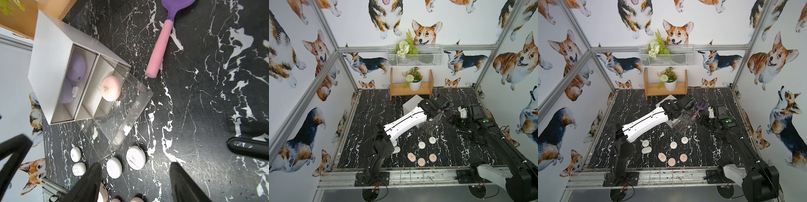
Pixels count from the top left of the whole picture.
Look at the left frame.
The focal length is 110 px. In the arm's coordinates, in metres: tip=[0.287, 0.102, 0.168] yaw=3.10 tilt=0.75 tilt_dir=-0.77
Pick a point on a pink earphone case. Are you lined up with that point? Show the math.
Pink earphone case: at (111, 87)
Where the gripper would land, going straight down: (181, 131)
Offset right in the image ≈ -0.119 m
Offset up in the image ≈ 0.078 m
Image right, in the arm's axes = (cos(yaw), sin(yaw)) = (cos(3.10), sin(3.10)) = (-0.999, 0.042)
Image up, in the arm's axes = (-sin(yaw), cos(yaw)) = (-0.042, -0.999)
Move = offset right × image right + offset up × image up = -0.119 × (-0.999, 0.042) + 0.078 × (-0.042, -0.999) = (0.116, -0.083) m
Target = tip + move = (0.287, 0.102) + (0.116, -0.083) = (0.403, 0.019) m
Length of the move = √(0.116² + (-0.083)²) = 0.143 m
Lined up (within 0.02 m)? 0.143 ≥ 0.02, so no
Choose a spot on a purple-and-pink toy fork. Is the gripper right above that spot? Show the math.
Purple-and-pink toy fork: at (159, 49)
Where the gripper would land, going straight down: (181, 131)
Offset right in the image ≈ -0.036 m
Offset up in the image ≈ 0.151 m
Image right, in the arm's axes = (cos(yaw), sin(yaw)) = (cos(3.10), sin(3.10)) = (-0.999, 0.042)
Image up, in the arm's axes = (-sin(yaw), cos(yaw)) = (-0.042, -0.999)
Move = offset right × image right + offset up × image up = -0.036 × (-0.999, 0.042) + 0.151 × (-0.042, -0.999) = (0.030, -0.152) m
Target = tip + move = (0.287, 0.102) + (0.030, -0.152) = (0.317, -0.050) m
Length of the move = √(0.030² + (-0.152)²) = 0.155 m
Lined up (within 0.02 m)? 0.155 ≥ 0.02, so no
